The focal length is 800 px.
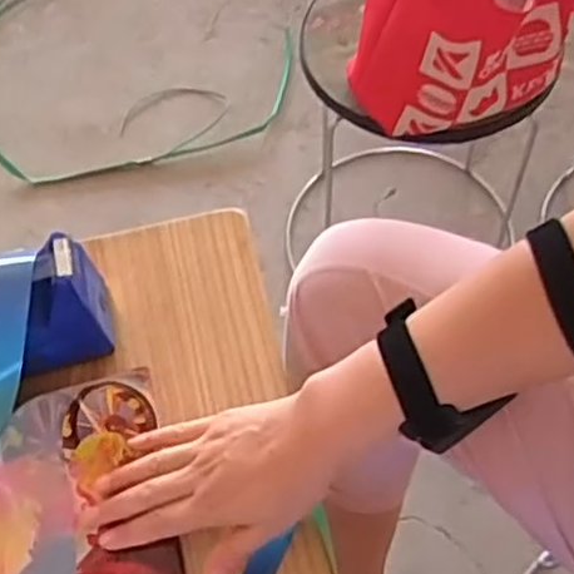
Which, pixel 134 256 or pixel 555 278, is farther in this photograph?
pixel 134 256

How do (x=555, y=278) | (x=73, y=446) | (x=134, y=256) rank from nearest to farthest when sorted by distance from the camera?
(x=555, y=278)
(x=73, y=446)
(x=134, y=256)

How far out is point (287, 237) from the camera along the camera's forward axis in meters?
1.243

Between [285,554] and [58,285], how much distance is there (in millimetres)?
237

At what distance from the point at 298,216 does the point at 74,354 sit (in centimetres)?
70.9

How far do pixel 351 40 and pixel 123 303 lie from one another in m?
0.426

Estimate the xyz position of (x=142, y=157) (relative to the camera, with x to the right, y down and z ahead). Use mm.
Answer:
(-244, -220, 1337)

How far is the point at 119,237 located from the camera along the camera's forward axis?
0.678m

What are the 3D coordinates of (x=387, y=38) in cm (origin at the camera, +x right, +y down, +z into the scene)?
(9.0, -22.3, 70.8)

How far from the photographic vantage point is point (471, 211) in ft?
4.160

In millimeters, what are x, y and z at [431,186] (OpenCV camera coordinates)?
(232, -164, 1284)

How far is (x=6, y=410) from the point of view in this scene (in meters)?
0.575

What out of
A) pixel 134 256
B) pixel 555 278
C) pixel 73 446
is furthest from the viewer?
pixel 134 256

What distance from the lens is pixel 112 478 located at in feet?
1.840

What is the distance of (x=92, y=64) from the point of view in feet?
4.801

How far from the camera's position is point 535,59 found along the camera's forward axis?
0.736 metres

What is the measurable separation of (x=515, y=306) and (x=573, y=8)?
0.396m

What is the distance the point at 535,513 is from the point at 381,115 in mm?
411

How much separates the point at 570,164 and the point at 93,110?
0.821m

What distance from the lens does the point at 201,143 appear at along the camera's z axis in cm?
134.6

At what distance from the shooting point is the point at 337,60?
0.866 meters

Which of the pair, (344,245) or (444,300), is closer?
(444,300)
